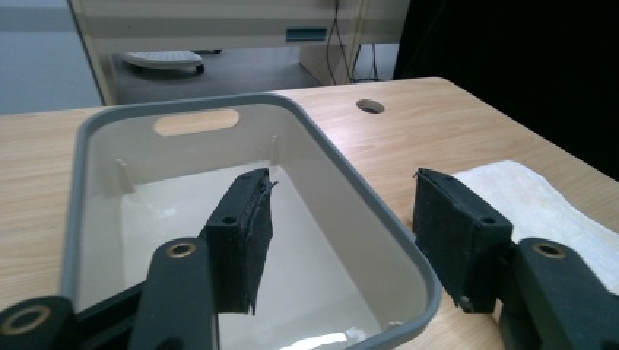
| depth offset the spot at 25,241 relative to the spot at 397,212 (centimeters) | -8.4 |
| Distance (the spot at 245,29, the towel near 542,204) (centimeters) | 132.0 |
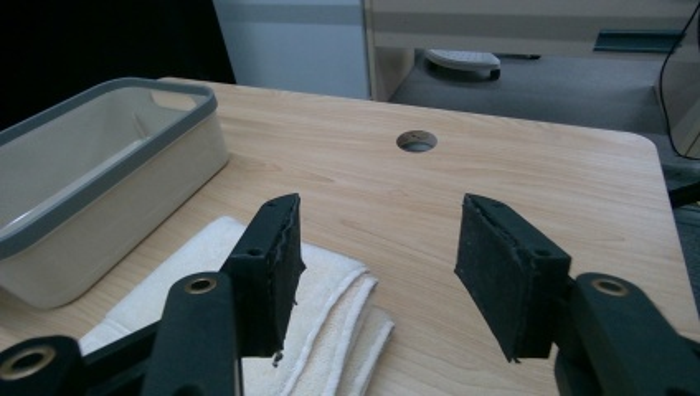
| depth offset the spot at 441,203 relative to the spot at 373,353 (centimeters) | 12.6 |
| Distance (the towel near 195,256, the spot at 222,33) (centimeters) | 159.0 |
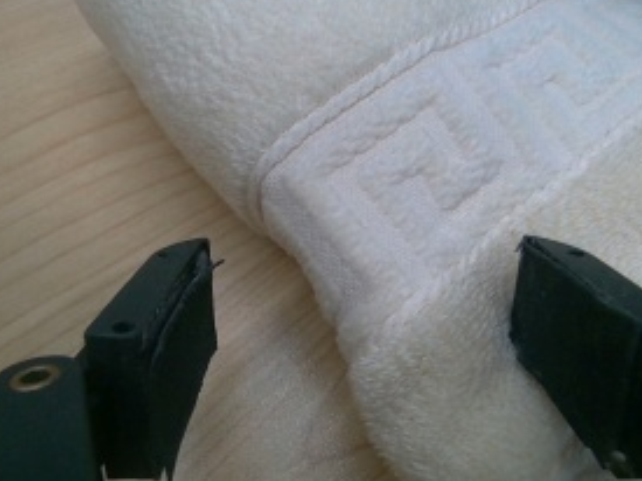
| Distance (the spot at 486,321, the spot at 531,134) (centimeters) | 5.3 |
